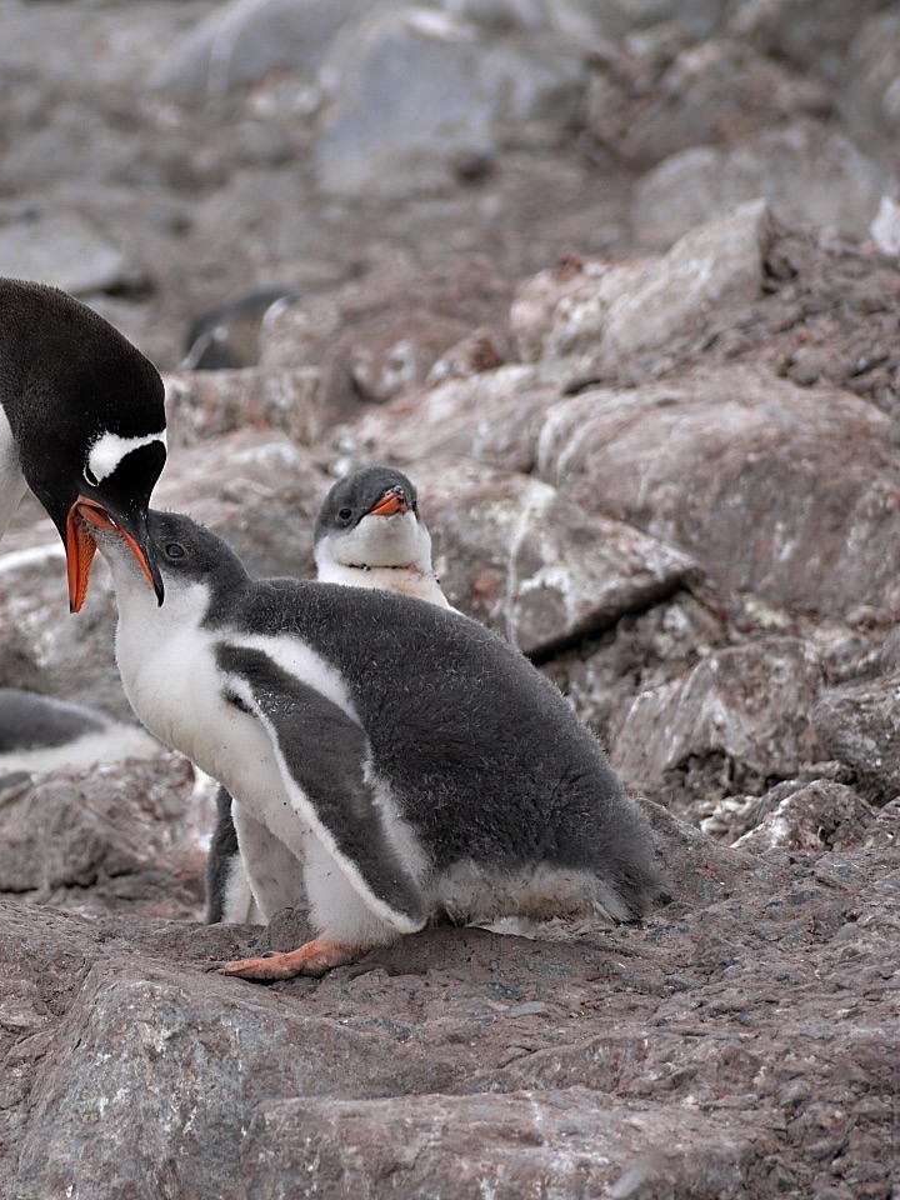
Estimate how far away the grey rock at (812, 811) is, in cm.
782.8
